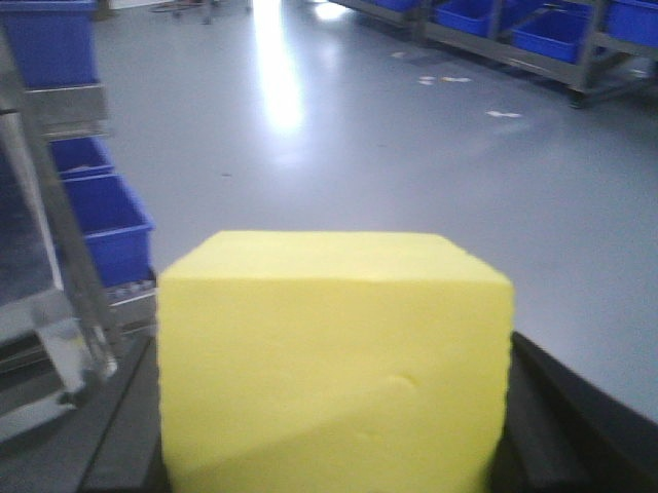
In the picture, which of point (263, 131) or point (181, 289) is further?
point (263, 131)

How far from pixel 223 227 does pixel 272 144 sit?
29.39 inches

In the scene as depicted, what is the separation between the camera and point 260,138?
265.1 cm

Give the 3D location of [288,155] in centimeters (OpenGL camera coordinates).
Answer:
(-19.1, 36.3, -246.8)

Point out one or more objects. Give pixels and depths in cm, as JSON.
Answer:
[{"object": "grey floor", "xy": [360, 123], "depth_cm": 273.7}, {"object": "yellow foam block", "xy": [334, 359], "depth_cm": 8.0}]

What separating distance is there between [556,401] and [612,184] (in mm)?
2253

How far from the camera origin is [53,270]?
0.515m

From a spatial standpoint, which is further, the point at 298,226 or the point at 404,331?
the point at 298,226

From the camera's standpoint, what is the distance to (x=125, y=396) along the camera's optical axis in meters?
0.092

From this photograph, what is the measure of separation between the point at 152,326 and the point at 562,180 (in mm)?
1661

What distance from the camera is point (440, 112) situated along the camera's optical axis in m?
2.783

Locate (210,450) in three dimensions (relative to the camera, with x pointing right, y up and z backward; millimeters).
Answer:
(-18, -35, -81)

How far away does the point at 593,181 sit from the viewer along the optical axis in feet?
6.799

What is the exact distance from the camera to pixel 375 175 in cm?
225.3

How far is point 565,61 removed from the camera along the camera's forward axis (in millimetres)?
2807

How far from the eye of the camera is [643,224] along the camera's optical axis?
5.923ft

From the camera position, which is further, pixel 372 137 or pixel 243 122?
pixel 243 122

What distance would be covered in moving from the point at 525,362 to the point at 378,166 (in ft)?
7.372
